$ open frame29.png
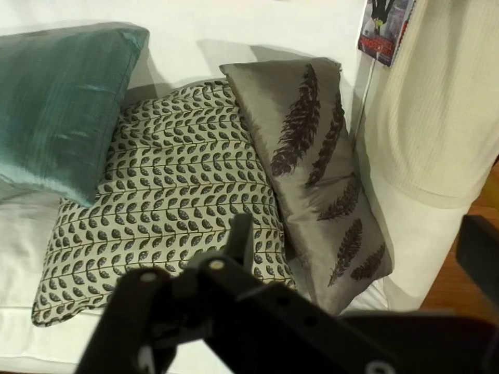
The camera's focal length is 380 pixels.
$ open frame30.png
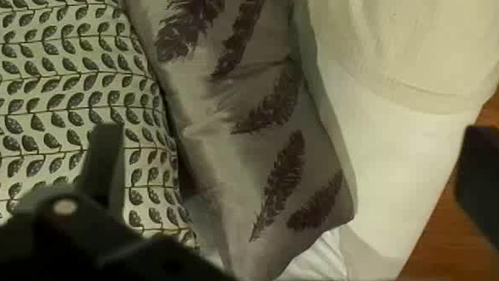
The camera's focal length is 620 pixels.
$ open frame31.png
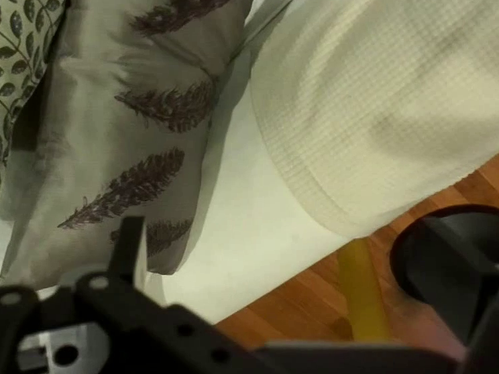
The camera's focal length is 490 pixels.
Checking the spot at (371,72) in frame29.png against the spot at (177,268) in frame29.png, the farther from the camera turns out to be the spot at (371,72) in frame29.png.
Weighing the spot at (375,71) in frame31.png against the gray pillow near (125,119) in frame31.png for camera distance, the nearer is the gray pillow near (125,119) in frame31.png.
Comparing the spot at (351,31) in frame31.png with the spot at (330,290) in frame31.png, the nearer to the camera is the spot at (351,31) in frame31.png.
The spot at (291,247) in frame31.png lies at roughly 0.592 meters from the camera.
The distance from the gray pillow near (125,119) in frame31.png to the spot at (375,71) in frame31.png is 0.250 meters.
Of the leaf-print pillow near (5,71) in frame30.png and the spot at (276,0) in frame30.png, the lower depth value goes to the leaf-print pillow near (5,71) in frame30.png.
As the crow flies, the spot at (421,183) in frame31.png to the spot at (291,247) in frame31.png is 0.157 meters.
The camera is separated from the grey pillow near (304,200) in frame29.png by 0.689 meters.
